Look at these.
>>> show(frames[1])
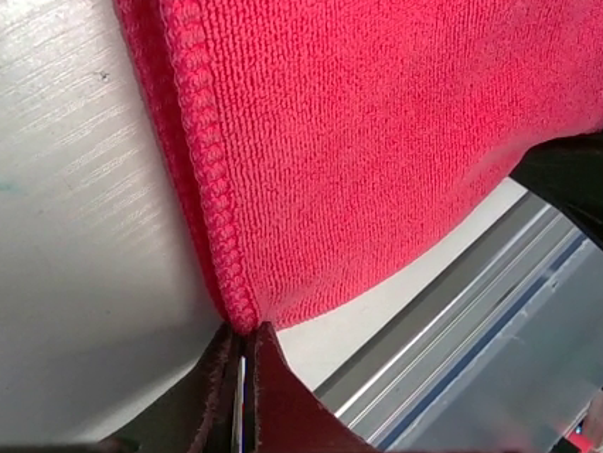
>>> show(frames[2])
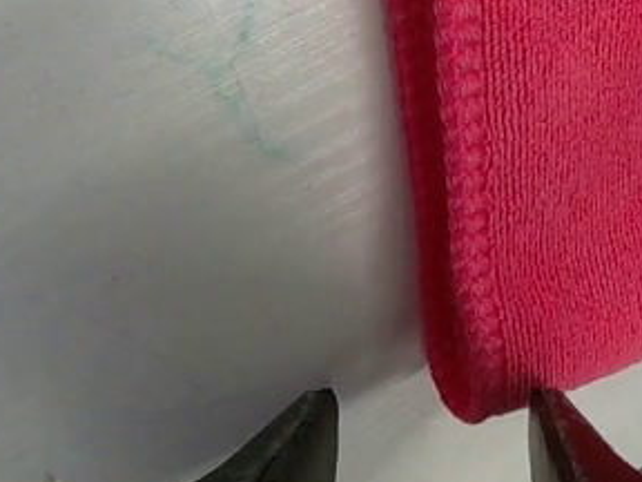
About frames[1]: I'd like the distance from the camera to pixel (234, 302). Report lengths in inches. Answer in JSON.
{"value_in": 5.2}
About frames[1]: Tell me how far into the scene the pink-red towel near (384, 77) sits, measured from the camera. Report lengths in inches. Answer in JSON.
{"value_in": 5.2}
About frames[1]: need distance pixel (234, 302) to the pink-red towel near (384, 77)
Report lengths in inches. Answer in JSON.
{"value_in": 2.5}
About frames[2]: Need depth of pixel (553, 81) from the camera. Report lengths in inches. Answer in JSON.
{"value_in": 4.9}
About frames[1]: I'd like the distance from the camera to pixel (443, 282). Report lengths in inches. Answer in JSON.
{"value_in": 9.3}
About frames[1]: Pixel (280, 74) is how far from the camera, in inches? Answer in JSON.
{"value_in": 4.4}
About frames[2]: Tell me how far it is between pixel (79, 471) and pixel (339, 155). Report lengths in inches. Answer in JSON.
{"value_in": 2.5}
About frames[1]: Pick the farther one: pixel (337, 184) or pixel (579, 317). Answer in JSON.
{"value": "pixel (579, 317)"}
